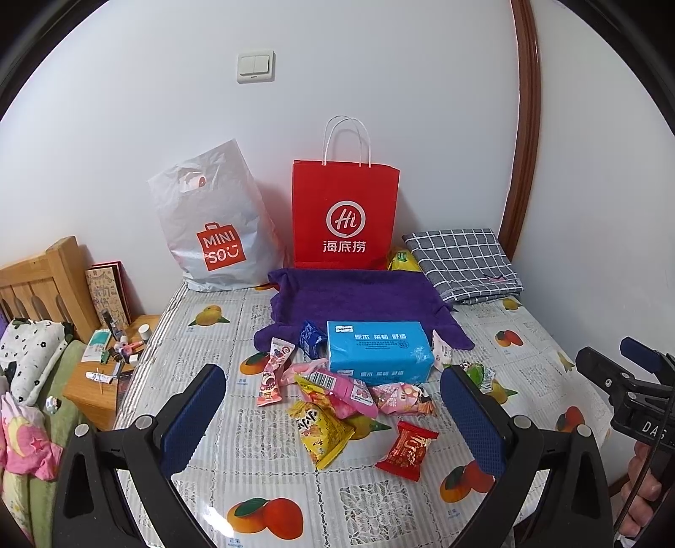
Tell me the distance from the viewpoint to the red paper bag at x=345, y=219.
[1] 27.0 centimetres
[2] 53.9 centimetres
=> 2
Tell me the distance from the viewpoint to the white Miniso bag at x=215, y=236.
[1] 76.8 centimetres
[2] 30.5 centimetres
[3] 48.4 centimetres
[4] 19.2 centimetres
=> 3
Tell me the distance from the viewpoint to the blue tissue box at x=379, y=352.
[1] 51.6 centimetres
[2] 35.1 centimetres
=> 2
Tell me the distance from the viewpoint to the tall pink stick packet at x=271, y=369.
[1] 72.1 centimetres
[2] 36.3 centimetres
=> 2
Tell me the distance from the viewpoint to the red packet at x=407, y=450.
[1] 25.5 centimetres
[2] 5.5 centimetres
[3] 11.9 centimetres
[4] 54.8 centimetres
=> 1
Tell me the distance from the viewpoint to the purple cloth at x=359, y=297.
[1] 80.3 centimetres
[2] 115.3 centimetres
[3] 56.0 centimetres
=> 3
